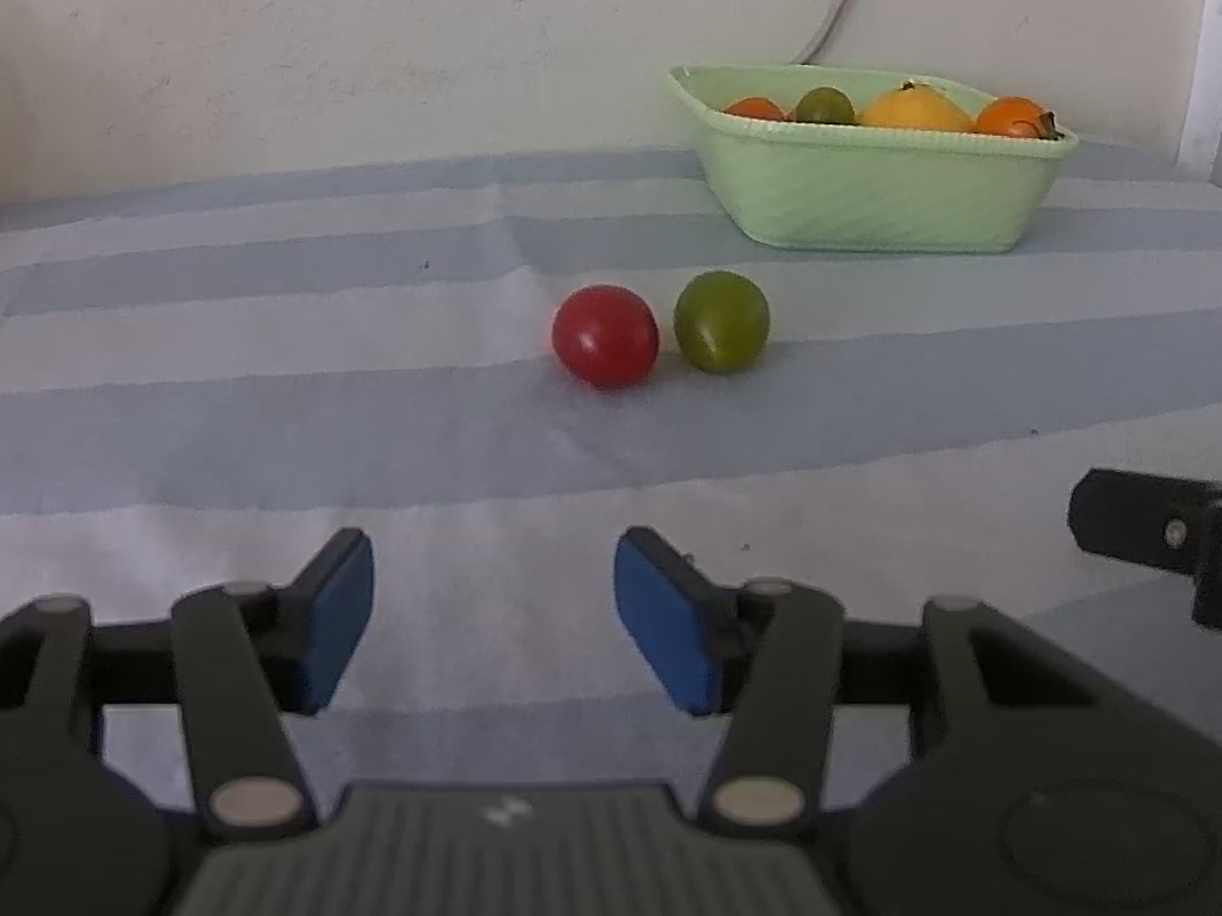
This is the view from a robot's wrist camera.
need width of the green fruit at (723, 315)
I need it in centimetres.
2.8 cm.

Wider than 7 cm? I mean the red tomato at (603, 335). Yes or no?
No.

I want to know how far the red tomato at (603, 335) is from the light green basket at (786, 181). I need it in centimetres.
12.4 cm.

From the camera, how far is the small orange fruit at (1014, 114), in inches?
11.4 in.

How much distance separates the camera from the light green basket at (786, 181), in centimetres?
30.6 cm.

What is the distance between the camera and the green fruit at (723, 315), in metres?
0.237 m.

